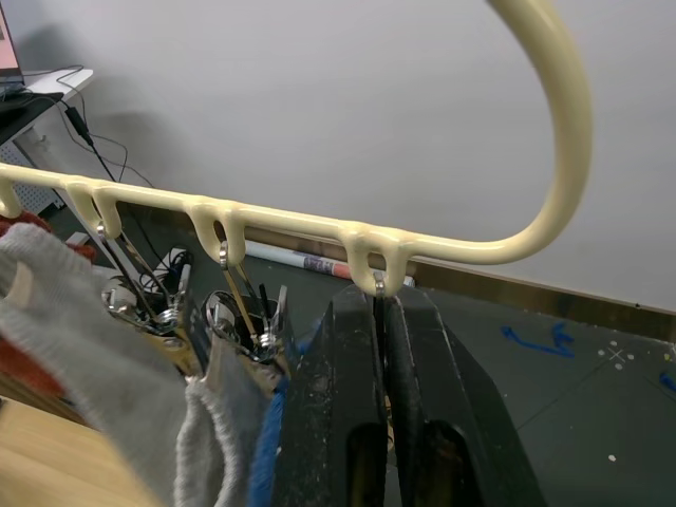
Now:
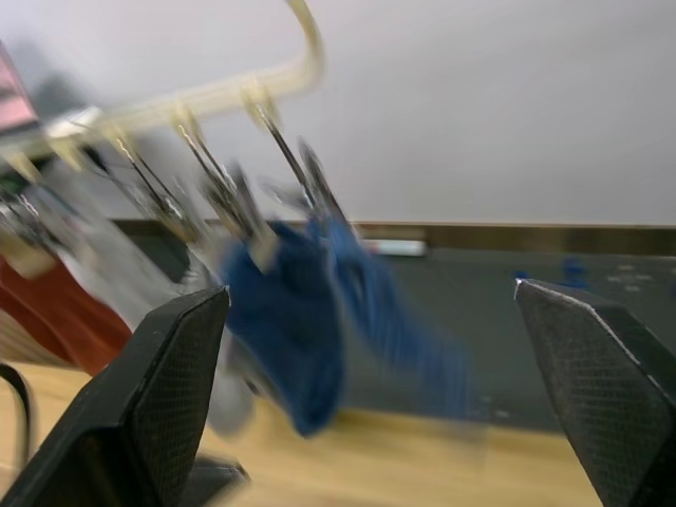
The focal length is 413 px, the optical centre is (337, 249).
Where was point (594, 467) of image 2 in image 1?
on the gripper
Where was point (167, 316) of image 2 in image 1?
on the gripper
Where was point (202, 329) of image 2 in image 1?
on the gripper
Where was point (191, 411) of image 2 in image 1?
on the gripper
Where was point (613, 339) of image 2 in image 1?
on the gripper
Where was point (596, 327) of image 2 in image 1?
on the gripper
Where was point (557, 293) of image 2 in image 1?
on the gripper
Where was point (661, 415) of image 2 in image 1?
on the gripper
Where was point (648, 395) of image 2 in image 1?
on the gripper
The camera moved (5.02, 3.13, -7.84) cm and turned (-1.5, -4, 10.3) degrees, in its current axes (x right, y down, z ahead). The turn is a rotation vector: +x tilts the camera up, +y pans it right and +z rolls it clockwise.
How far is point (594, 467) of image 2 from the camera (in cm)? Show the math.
Match in image 1: it moves with the camera, so can't triangulate
Depth by eye ≈ 7.2 cm
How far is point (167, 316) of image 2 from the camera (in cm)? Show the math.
Match in image 1: it moves with the camera, so can't triangulate
Depth by eye ≈ 8.0 cm
